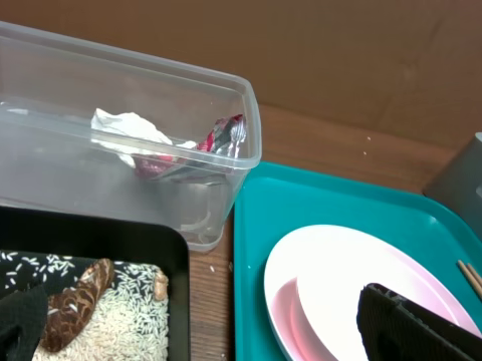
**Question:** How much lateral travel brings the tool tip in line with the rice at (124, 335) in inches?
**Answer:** left by 2.2

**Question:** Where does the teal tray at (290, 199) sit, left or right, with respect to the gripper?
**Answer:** right

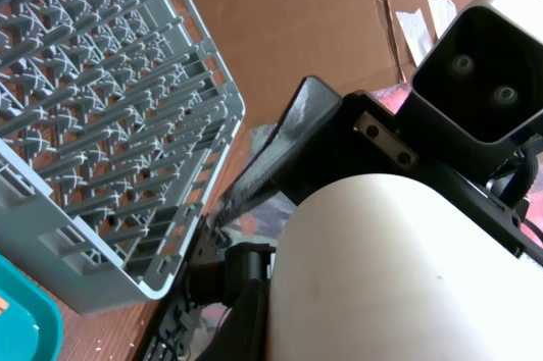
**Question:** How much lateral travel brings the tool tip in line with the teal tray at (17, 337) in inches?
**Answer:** left by 9.6

